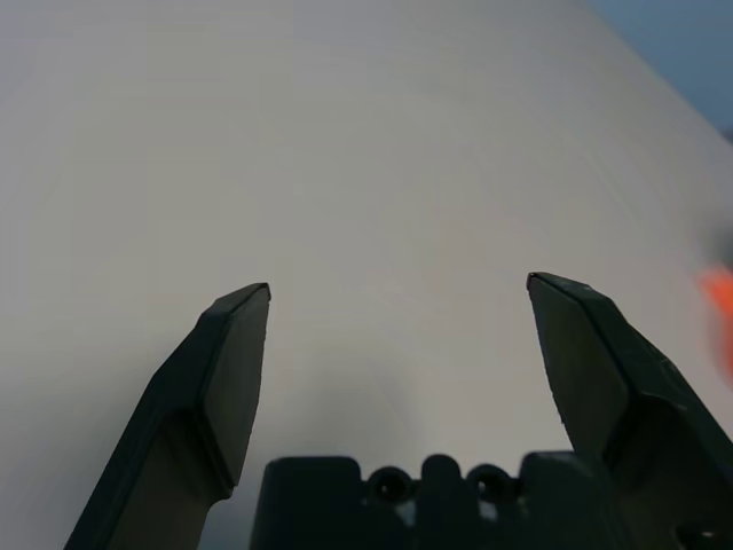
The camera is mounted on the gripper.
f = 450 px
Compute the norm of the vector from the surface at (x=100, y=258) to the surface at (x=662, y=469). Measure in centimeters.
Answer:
21.9 cm.
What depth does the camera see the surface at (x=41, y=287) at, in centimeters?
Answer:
18.5 cm.
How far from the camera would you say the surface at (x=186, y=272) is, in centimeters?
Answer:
21.8 cm.
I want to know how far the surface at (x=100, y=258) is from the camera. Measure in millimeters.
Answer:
203 mm.
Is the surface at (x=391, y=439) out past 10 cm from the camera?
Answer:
Yes.
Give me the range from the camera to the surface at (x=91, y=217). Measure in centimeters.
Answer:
21.3 cm.
